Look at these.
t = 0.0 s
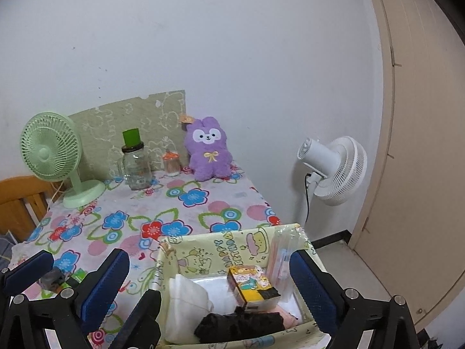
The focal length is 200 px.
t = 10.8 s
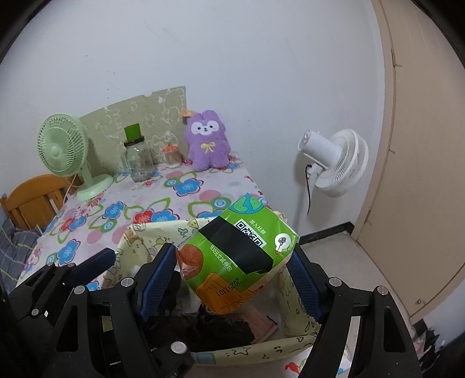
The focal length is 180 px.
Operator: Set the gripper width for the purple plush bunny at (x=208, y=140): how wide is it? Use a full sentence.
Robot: The estimated width of the purple plush bunny at (x=208, y=140) is 13 centimetres.
